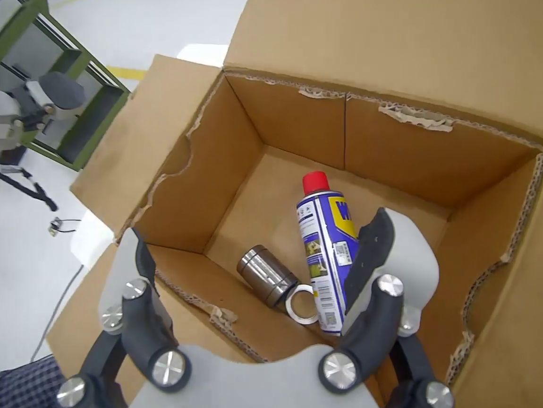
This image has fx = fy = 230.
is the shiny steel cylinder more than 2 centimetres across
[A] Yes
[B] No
A

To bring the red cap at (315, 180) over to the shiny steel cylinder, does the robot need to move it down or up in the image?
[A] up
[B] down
B

